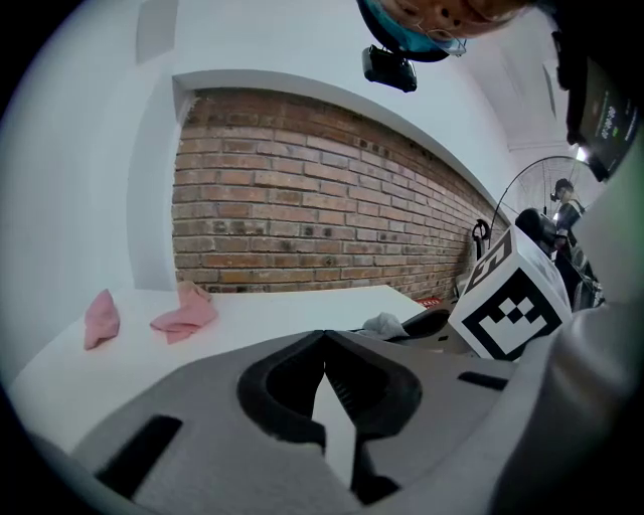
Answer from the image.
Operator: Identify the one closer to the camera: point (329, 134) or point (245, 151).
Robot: Point (245, 151)
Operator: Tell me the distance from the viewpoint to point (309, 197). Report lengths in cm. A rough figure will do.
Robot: 55 centimeters
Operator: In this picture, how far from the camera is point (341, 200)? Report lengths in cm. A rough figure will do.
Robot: 60 centimeters
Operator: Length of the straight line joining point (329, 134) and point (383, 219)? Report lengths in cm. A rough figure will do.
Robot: 45 centimeters
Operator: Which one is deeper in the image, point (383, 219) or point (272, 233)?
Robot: Point (383, 219)
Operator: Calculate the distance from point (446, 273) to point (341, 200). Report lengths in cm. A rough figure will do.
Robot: 105 centimeters
